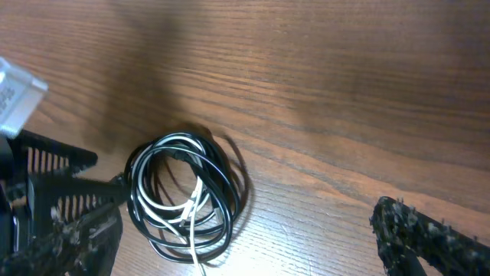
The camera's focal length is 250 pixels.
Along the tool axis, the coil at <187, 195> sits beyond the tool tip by 13.0cm.
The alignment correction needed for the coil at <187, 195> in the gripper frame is 5.6cm left and 8.5cm down.
